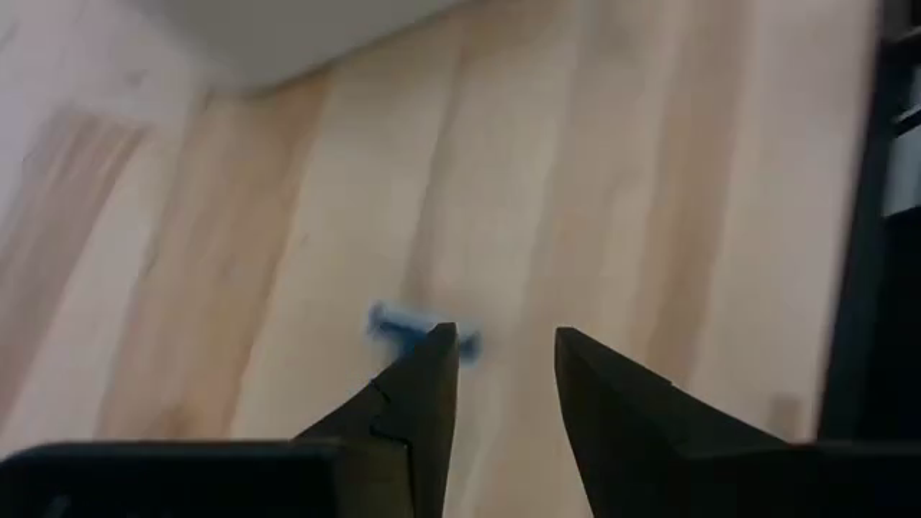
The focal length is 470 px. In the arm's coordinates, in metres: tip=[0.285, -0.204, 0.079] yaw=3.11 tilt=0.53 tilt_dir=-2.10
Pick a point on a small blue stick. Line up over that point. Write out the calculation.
Small blue stick: pixel (407, 324)
Going straight down, the gripper lands at: (444, 333)
Gap right in the image ≈ -0.014 m
Gap up in the image ≈ 0.004 m
Image right, in the arm's axes = (cos(yaw), sin(yaw)) = (cos(3.11), sin(3.11)) = (-1.000, 0.032)
Image up, in the arm's axes = (-sin(yaw), cos(yaw)) = (-0.032, -1.000)
Move = gap right × image right + gap up × image up = -0.014 × (-1.000, 0.032) + 0.004 × (-0.032, -1.000) = (0.014, -0.004) m
Target = tip + move = (0.285, -0.204) + (0.014, -0.004) = (0.299, -0.208) m
Distance to move = √(0.014² + (-0.004)²) = 0.015 m
Lined up already (within 0.02 m)? 0.015 < 0.02, so yes
